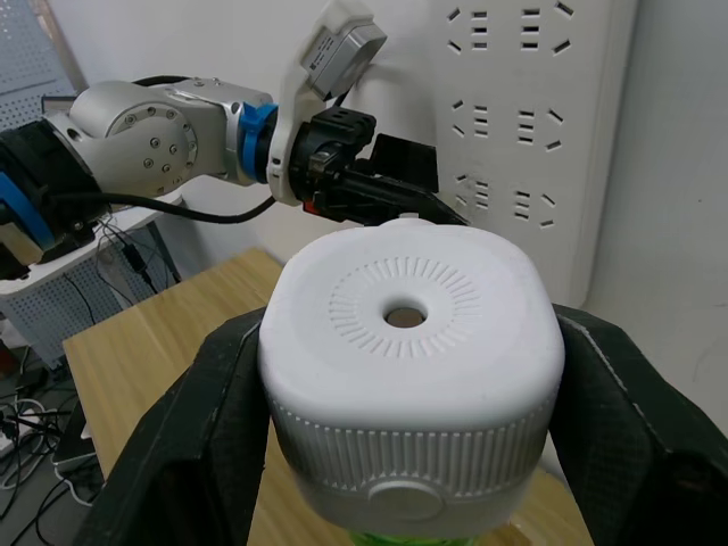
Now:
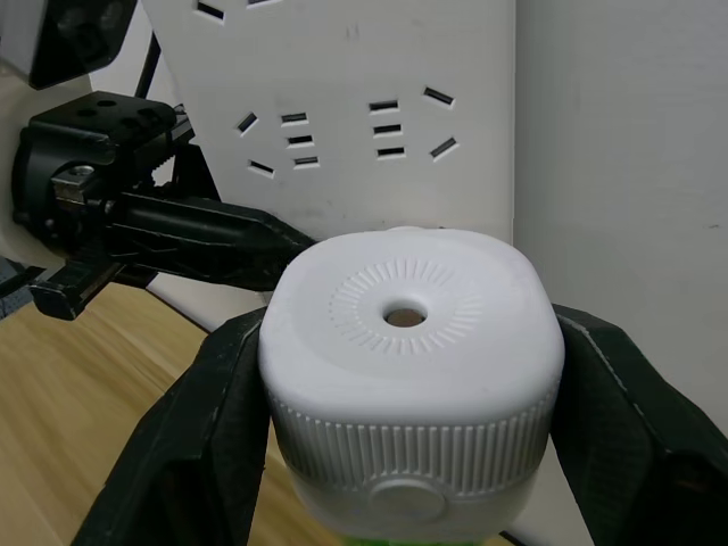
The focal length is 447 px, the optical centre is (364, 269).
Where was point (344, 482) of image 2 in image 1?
on the gripper
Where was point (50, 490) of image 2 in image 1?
hidden
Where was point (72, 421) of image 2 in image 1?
hidden
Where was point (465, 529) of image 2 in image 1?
on the gripper
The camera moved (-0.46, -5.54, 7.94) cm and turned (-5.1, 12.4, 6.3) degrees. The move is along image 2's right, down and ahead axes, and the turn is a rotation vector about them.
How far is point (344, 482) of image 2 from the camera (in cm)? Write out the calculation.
In image 1: it moves with the camera, so can't triangulate
Depth by eye ≈ 7.6 cm
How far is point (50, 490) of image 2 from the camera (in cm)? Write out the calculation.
In image 1: hidden, so can't triangulate
Depth by eye ≈ 37.1 cm
